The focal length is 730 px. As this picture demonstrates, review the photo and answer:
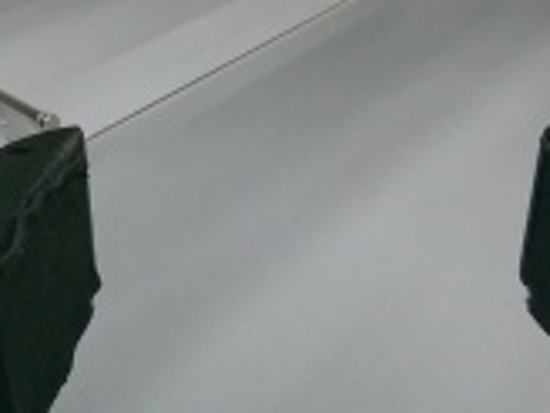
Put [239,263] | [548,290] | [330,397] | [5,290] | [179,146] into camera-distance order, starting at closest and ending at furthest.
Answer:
1. [5,290]
2. [548,290]
3. [330,397]
4. [239,263]
5. [179,146]

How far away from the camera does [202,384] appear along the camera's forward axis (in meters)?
0.199

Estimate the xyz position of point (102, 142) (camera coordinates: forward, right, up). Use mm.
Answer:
(272, -65, 24)

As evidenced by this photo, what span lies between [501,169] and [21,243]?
0.230 metres

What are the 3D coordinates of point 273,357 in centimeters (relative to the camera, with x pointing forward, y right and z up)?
(20.8, -0.1, -4.3)

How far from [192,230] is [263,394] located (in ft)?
0.218

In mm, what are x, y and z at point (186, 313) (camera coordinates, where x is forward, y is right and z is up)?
(217, -27, -32)

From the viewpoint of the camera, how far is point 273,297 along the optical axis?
0.733 feet

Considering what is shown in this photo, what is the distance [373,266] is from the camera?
236 mm

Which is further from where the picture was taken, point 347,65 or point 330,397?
point 347,65

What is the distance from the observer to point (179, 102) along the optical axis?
0.962ft

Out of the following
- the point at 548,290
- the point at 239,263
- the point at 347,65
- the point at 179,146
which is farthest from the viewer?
the point at 347,65

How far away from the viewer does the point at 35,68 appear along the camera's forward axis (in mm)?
259

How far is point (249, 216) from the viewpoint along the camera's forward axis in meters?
0.249

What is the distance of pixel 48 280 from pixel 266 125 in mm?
205

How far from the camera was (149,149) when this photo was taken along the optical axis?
27.1cm

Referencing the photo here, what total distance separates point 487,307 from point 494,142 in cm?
8.7

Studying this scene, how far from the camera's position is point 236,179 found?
0.262m

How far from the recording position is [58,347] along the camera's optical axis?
0.090 m

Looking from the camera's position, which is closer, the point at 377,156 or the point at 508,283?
the point at 508,283

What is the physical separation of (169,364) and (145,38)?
0.143 metres

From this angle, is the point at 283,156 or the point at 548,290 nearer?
the point at 548,290

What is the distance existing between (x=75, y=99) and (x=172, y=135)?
41mm
